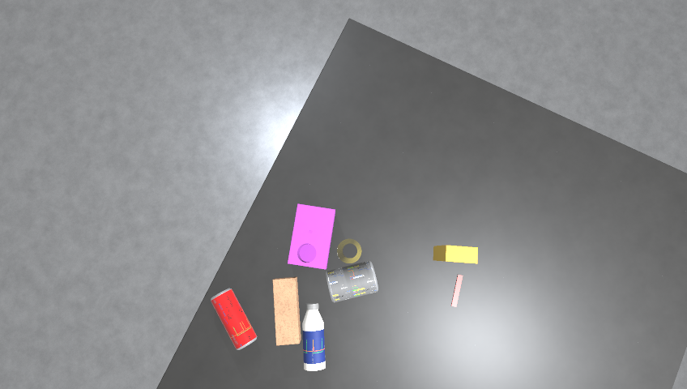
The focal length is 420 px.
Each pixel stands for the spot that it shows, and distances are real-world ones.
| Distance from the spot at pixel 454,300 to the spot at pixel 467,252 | 16cm |
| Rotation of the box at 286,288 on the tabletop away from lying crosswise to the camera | 86° |
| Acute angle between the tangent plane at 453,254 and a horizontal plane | 0° |
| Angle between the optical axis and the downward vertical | 8° |
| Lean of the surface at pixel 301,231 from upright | 90° |
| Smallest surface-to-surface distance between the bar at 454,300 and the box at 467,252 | 3cm |
